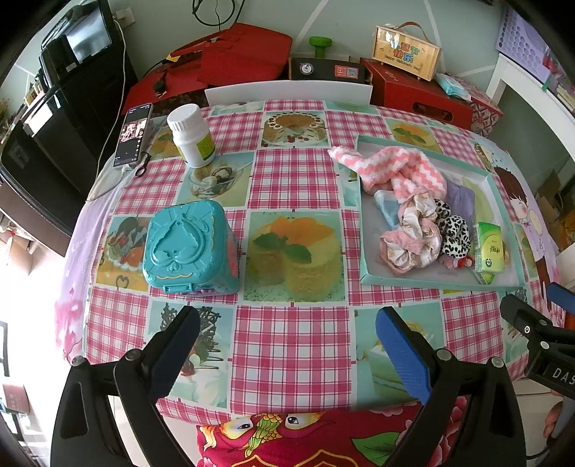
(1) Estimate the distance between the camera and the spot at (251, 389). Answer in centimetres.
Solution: Approximately 19.0 cm
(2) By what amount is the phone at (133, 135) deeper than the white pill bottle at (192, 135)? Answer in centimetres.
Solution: Approximately 7.9 cm
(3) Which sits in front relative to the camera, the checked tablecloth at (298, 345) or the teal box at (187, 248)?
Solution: The teal box
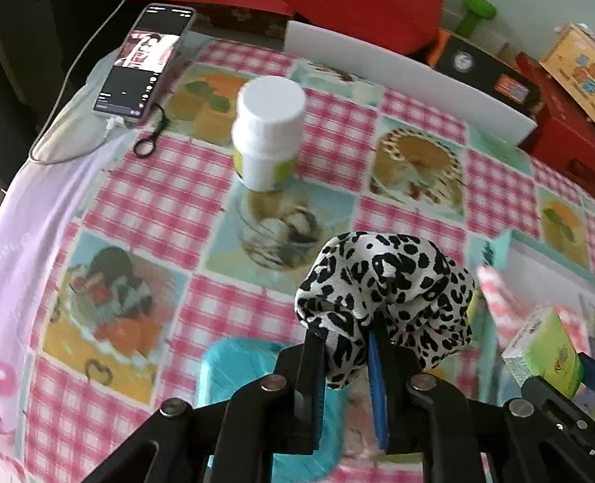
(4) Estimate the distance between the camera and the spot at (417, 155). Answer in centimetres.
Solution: Approximately 34.8 cm
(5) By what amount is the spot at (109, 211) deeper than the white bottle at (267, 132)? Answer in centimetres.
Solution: Approximately 4.6 cm
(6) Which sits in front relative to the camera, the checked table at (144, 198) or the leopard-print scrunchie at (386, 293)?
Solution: The leopard-print scrunchie
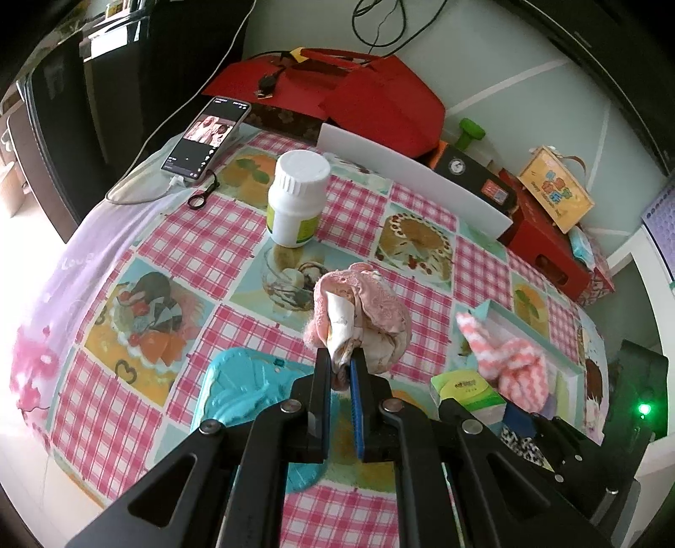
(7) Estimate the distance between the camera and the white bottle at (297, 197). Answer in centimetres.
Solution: Approximately 22.1 cm
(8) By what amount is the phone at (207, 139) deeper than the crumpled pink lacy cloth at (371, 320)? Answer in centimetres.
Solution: Approximately 18.4 cm
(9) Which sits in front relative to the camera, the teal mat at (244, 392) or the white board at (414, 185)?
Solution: The teal mat
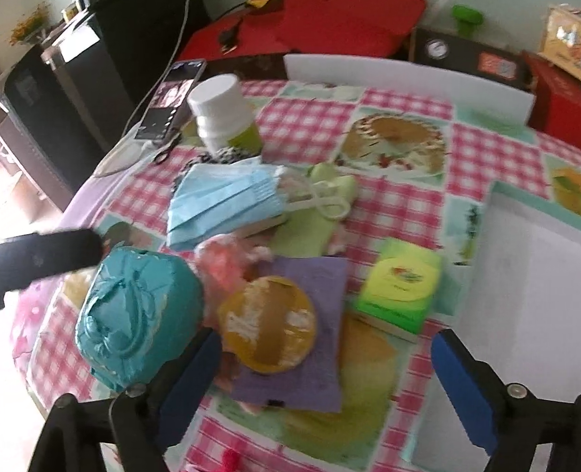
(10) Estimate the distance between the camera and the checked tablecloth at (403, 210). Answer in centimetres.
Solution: Approximately 24.2 cm
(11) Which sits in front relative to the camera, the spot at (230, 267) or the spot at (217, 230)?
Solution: The spot at (230, 267)
